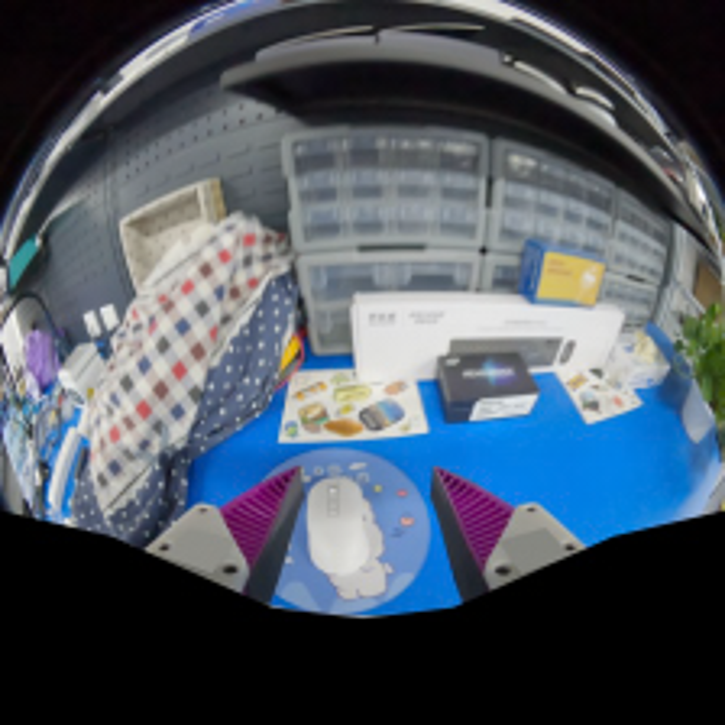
1. Give me the range from the camera to the point at 474,283. (Unit: m) Format: JSON
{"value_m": 0.411}
2. Between the point at 561,555 and the point at 577,283, which is further from where the shot was taken? Format: JSON
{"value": "point at 577,283"}
3. What's the camera's distance to the point at 360,347, in m? Format: JSON
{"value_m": 0.415}
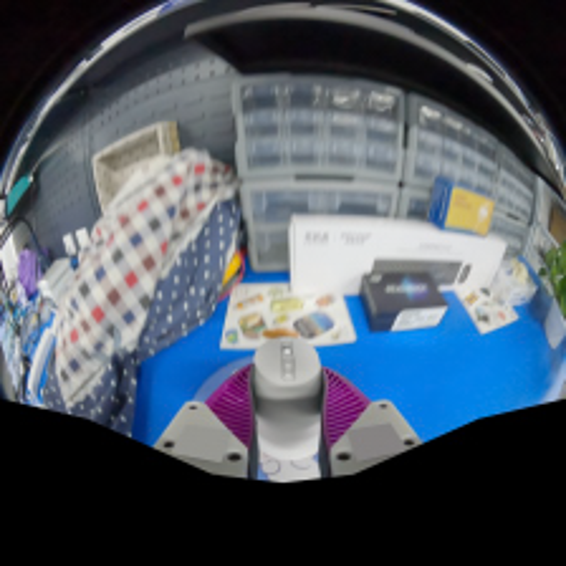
4. Give me the range from the camera to the point at 210,413. (Unit: m) Format: JSON
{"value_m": 0.089}
5. Between the point at 425,132 and the point at 438,284, which is further from where the shot was taken? Format: JSON
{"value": "point at 438,284"}
6. What's the camera's distance to the point at 203,296, in m? Format: JSON
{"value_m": 0.326}
